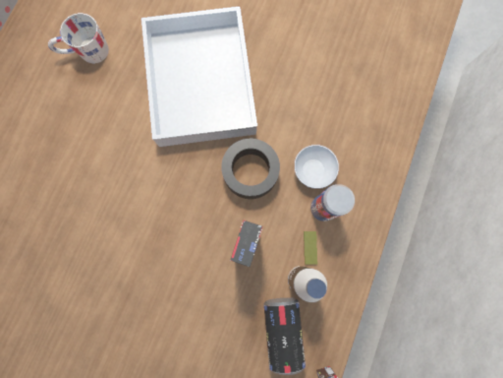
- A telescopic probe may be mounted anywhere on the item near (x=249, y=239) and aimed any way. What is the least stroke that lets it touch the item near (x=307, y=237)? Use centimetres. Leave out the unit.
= 9.0
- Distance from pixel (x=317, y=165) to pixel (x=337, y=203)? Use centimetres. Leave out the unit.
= 16.3
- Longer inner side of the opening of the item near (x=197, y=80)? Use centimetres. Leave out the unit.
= 25.3
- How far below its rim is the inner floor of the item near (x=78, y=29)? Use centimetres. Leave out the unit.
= 6.9
